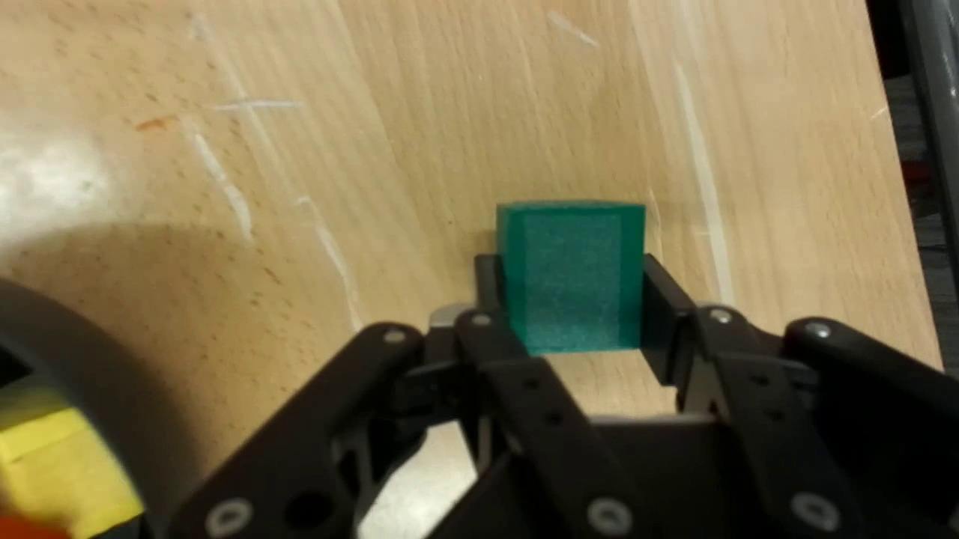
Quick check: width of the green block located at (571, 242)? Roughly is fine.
About 4 cm across.
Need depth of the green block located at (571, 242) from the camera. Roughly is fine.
Depth: 15 cm.
